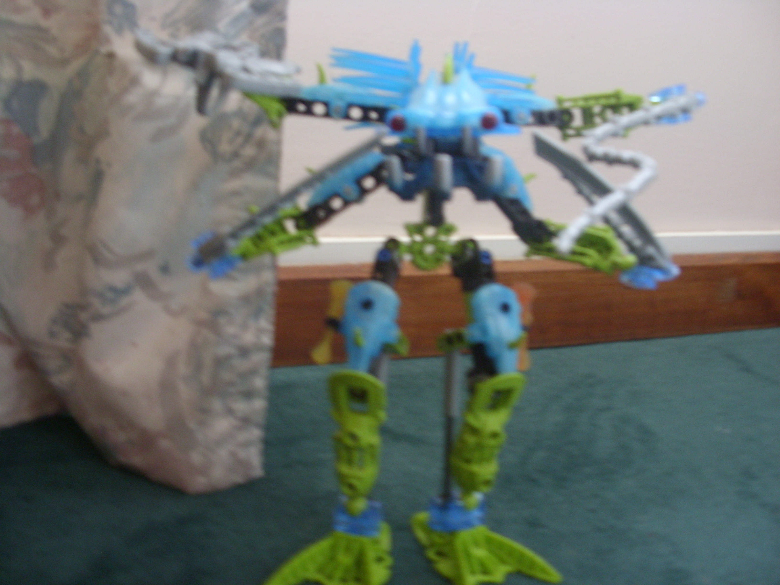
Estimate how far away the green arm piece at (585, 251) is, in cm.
36.6
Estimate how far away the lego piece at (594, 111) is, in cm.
36.7
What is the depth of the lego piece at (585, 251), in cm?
36.6
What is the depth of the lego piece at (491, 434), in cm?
37.7
